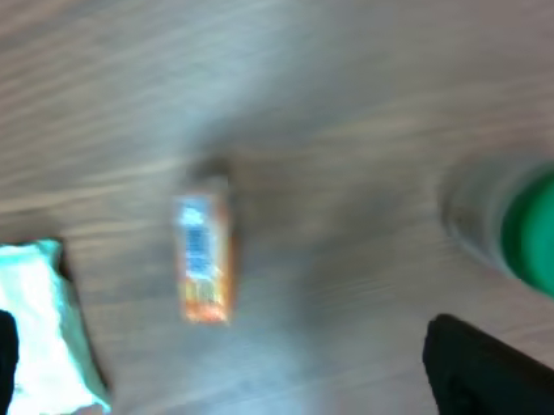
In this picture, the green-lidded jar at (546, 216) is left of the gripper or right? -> right
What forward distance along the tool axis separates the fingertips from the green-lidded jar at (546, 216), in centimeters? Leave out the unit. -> 9.0
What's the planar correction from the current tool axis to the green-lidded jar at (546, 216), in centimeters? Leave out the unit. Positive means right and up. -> [14.1, -2.1]
